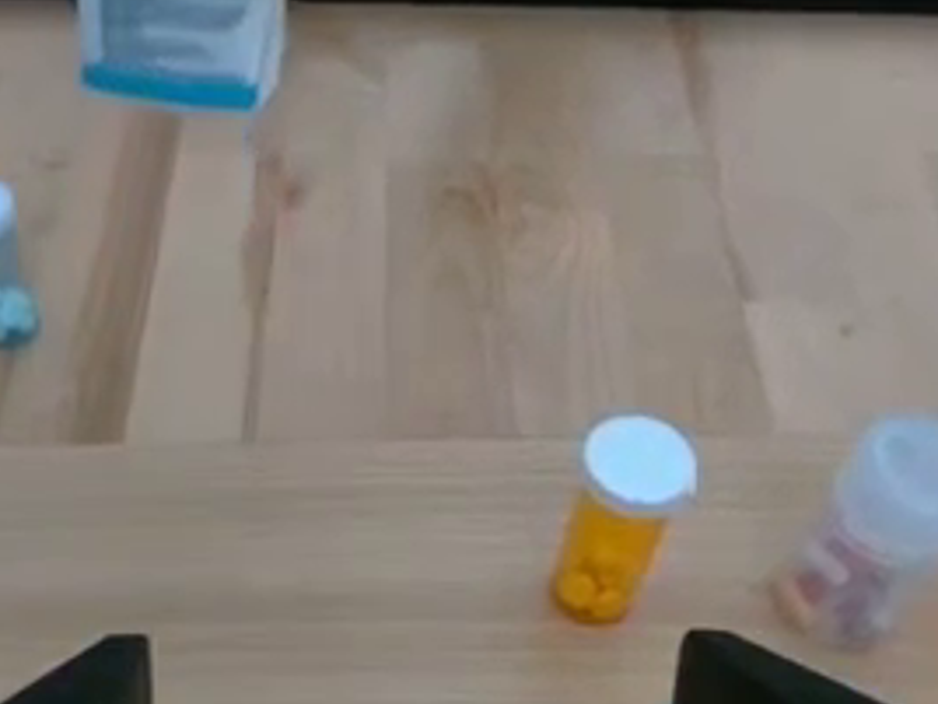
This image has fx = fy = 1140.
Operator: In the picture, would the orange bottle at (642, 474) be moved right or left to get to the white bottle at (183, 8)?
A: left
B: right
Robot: A
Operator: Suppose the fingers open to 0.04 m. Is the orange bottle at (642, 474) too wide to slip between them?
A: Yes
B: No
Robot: B
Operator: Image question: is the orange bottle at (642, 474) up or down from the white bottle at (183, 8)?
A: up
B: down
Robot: B
